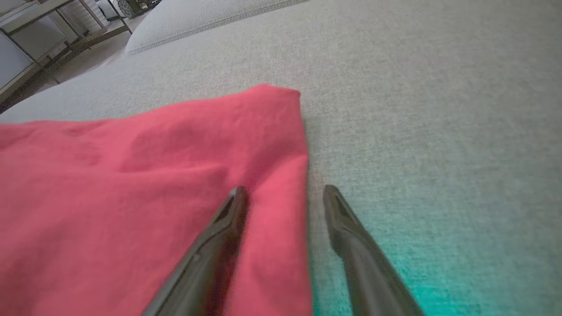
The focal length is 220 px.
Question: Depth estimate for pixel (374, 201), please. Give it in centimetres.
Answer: Approximately 9.5 centimeters.

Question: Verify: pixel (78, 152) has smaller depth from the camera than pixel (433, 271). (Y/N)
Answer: N.

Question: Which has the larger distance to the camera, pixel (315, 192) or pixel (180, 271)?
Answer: Pixel (315, 192).

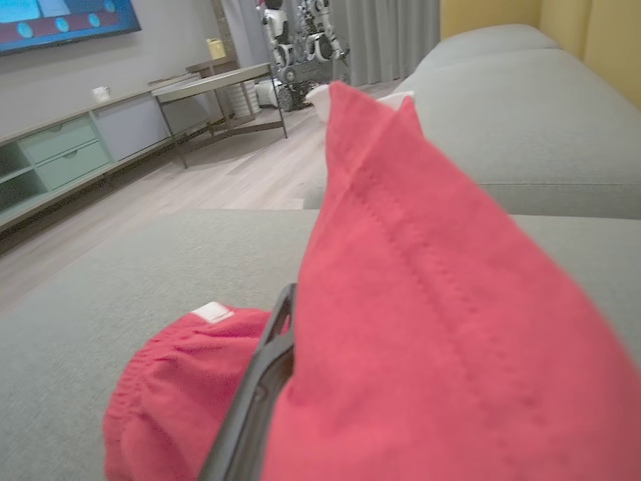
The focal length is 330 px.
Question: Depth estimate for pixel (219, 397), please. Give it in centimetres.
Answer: Approximately 11.8 centimeters.

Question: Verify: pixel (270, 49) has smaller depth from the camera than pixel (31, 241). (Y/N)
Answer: N.

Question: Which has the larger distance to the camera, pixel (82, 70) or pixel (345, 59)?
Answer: Pixel (345, 59).

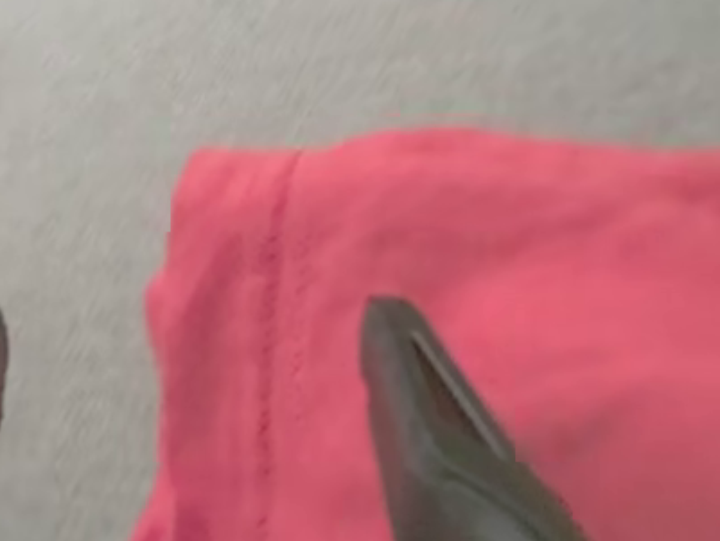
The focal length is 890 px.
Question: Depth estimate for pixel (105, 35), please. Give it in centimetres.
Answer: Approximately 33.0 centimeters.

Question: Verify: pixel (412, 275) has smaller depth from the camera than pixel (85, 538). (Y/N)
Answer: Y.

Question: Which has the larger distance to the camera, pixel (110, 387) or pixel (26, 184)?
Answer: Pixel (26, 184).

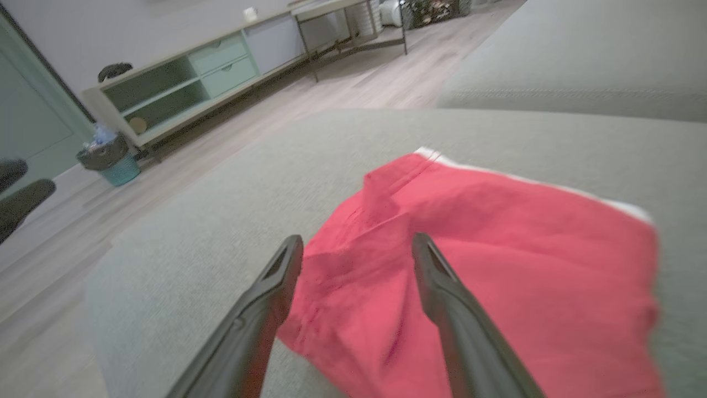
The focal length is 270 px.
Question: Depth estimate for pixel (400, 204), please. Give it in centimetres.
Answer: Approximately 15.3 centimeters.

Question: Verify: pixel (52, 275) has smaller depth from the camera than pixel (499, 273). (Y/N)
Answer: N.

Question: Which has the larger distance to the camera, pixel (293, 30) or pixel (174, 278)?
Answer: Pixel (293, 30).

